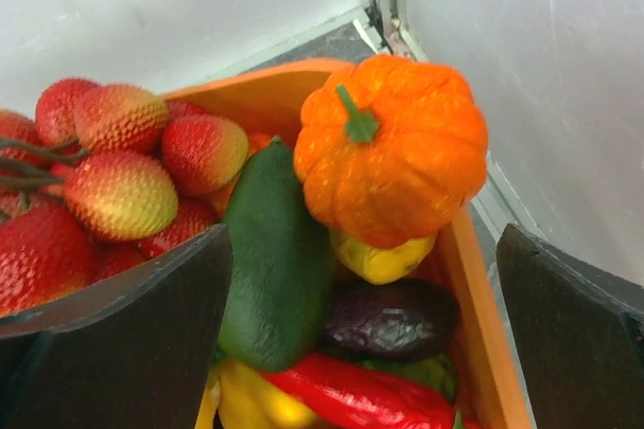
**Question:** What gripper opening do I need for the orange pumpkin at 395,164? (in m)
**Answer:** 0.073 m

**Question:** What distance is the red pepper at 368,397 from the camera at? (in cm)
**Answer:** 20.4 cm

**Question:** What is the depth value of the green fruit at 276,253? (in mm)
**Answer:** 185 mm

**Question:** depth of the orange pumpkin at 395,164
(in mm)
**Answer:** 160 mm

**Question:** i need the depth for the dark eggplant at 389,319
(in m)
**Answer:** 0.225 m

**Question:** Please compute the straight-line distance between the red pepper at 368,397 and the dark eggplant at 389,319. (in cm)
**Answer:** 3.7 cm

